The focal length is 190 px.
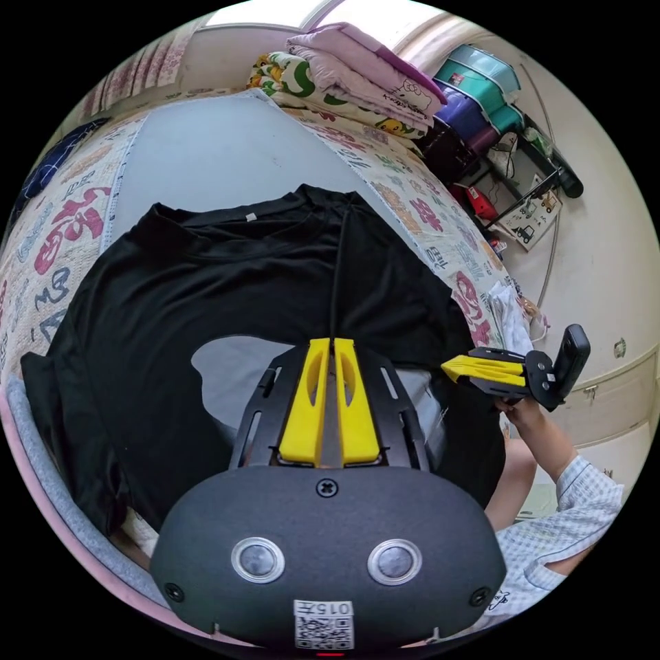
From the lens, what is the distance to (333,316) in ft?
0.714

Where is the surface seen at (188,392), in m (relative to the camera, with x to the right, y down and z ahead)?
(-0.130, 0.051, 0.141)

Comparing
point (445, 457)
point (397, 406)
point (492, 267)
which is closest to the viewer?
point (397, 406)

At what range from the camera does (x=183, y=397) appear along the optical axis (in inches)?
5.44

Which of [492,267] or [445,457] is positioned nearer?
[445,457]

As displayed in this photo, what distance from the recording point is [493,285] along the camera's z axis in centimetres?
63.8

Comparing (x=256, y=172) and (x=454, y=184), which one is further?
(x=454, y=184)

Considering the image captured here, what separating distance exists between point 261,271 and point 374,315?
5.96 inches

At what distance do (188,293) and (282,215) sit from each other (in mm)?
169

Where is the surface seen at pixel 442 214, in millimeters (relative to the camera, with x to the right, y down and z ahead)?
(441, -493, 608)

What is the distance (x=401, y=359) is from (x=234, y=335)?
0.204m

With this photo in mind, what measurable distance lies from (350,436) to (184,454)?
0.166 m

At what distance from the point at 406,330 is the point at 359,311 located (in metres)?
0.082

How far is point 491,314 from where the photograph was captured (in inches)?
20.64

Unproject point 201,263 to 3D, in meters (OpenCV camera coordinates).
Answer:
(-0.143, -0.080, 0.173)

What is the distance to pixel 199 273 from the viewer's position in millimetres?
171

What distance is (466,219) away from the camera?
82.1 centimetres

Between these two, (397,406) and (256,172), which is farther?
(256,172)

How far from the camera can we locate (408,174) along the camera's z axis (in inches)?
23.94

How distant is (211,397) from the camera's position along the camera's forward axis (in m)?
0.150

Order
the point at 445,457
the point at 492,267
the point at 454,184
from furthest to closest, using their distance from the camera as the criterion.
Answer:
1. the point at 454,184
2. the point at 492,267
3. the point at 445,457

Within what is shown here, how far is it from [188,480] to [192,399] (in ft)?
0.262

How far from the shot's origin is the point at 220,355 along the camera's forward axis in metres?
0.163
